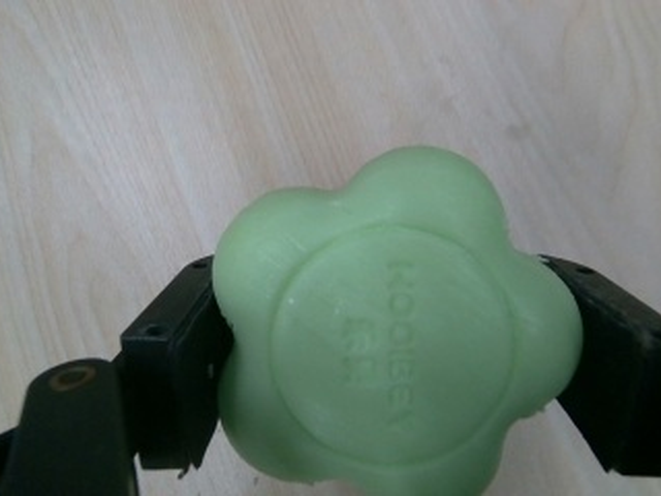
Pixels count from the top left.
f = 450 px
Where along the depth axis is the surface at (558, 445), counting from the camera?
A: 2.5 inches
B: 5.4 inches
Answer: B
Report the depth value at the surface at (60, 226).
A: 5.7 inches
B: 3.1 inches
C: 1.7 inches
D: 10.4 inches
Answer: A
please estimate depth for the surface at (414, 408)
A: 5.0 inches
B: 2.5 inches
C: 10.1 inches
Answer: B
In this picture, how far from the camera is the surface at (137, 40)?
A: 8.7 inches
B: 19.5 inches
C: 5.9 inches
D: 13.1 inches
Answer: C
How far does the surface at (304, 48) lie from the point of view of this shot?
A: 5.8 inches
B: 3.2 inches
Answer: A
